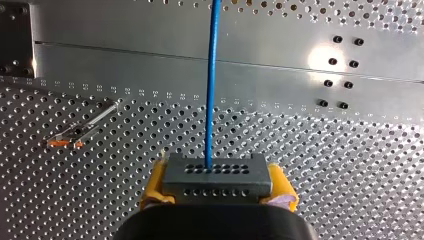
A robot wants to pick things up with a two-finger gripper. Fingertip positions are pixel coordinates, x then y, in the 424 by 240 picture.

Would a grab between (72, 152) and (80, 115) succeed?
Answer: Yes

